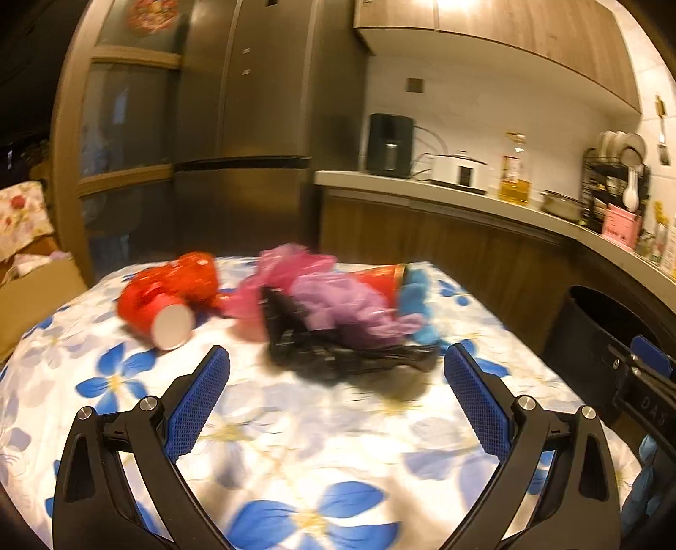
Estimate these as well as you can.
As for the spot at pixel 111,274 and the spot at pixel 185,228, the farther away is the spot at pixel 185,228.
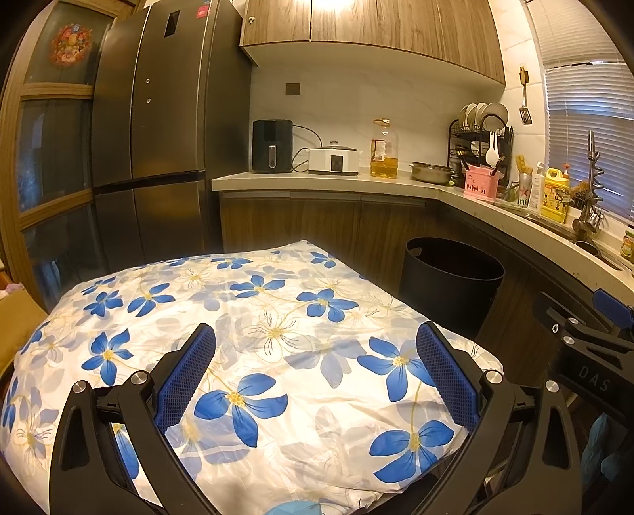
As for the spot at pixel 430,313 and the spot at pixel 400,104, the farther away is the spot at pixel 400,104.
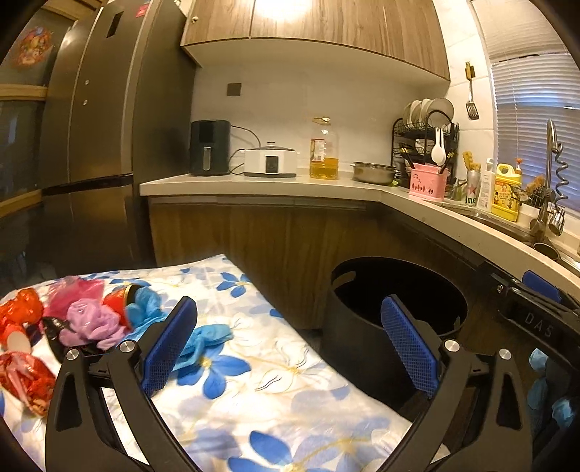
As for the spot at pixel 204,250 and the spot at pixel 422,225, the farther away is the spot at pixel 204,250.
